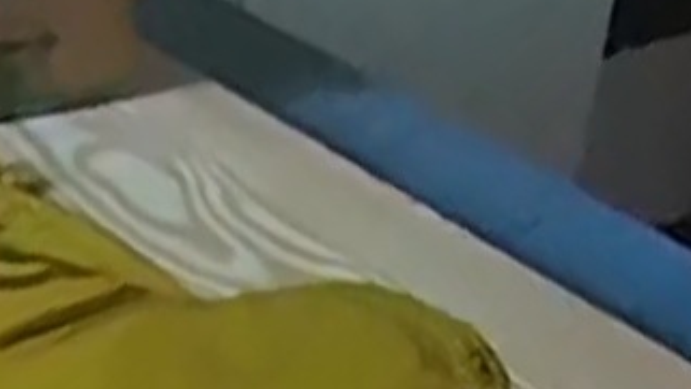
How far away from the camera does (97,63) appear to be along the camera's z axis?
723 mm

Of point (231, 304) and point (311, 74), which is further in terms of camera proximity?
point (311, 74)

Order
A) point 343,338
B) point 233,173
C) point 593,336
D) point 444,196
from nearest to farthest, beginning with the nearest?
1. point 343,338
2. point 593,336
3. point 233,173
4. point 444,196

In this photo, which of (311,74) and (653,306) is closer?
(653,306)

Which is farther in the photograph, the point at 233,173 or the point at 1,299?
the point at 233,173

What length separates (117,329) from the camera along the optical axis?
575 millimetres

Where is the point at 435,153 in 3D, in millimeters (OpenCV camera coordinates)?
(46, -21, 815)

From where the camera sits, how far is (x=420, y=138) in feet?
2.690

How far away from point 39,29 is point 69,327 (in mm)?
175

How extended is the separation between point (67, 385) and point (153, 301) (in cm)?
5.3

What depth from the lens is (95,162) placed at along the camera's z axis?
690mm

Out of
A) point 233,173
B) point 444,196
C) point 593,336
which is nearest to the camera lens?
point 593,336

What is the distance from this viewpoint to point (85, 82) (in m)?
0.721

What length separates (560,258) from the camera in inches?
30.89

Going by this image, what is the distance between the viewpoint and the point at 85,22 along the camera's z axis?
0.711 metres

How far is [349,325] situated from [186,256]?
0.314 ft

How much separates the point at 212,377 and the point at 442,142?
28.8cm

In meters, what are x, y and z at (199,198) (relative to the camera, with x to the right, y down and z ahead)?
(-0.061, 0.002, 0.669)

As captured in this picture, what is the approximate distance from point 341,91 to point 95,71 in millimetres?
166

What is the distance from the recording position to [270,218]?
65.5 cm

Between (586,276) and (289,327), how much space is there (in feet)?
0.817

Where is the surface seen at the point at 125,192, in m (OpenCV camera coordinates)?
(-0.092, -0.001, 0.670)

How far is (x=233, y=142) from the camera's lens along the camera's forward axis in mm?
712
